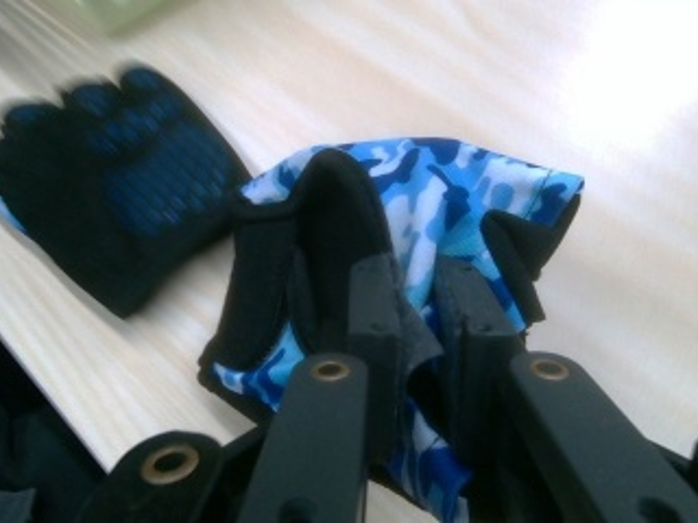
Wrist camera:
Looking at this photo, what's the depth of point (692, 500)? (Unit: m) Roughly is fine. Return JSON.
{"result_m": 0.05}
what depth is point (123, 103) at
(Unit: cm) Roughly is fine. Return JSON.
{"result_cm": 21}
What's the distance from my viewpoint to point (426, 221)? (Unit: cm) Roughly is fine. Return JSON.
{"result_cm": 10}
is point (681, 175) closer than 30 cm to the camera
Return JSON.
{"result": true}
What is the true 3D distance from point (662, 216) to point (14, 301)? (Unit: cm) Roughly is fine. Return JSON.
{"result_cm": 25}
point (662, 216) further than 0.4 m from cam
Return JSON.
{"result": false}
